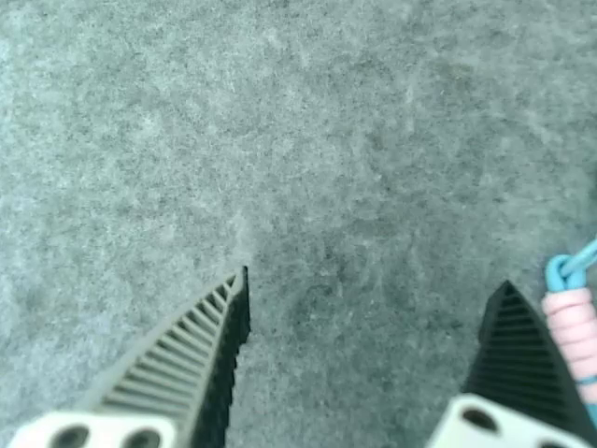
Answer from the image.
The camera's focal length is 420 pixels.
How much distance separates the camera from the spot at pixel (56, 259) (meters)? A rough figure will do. 0.15 meters
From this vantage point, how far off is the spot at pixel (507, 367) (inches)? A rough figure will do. 4 inches
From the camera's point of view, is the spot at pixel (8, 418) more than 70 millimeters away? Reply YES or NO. YES
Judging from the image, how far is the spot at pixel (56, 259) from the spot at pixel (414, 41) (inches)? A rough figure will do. 6 inches
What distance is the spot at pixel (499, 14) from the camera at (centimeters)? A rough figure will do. 15 centimeters
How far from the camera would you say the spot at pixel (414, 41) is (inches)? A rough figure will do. 6 inches
